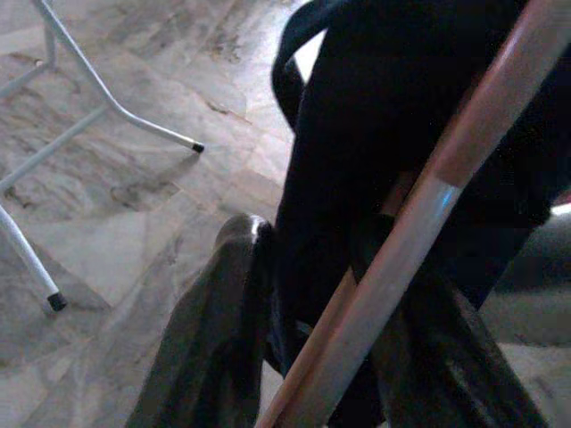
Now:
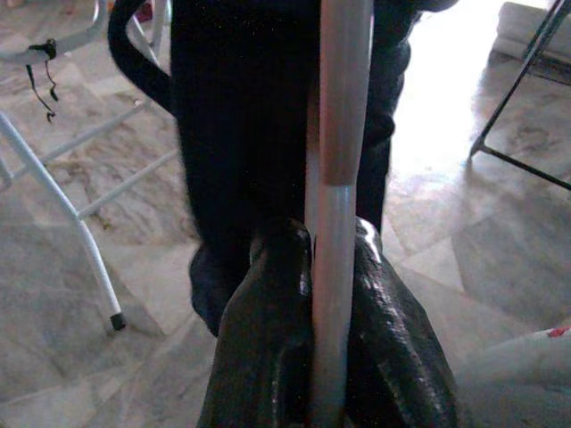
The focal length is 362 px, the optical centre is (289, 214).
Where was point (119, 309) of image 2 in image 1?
[56, 289]
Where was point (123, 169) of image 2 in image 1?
[35, 141]
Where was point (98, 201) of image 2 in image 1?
[10, 177]
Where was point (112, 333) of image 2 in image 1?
[53, 314]
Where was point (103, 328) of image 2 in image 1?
[41, 311]
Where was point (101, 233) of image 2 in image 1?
[21, 212]
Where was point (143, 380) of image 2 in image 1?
[94, 354]
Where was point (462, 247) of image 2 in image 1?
hidden
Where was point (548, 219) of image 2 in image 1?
hidden
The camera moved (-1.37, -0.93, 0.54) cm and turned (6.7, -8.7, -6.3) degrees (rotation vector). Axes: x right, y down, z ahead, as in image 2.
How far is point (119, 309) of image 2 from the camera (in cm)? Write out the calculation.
Same point in image 1: (56, 289)
Lens distortion: small
Corrected for the turn = (56, 289) rotated by (-6.7, 8.7, 6.3) degrees = (114, 304)
Shift in x = 114 − 119 = -5 px, too small to triangulate
Depth ≈ 76.0 cm
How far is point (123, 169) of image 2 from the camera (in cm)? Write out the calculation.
Same point in image 1: (35, 141)
Lens distortion: small
Corrected for the turn = (35, 141) rotated by (-6.7, 8.7, 6.3) degrees = (120, 167)
Shift in x = 120 − 123 = -3 px, too small to triangulate
Depth ≈ 103.2 cm
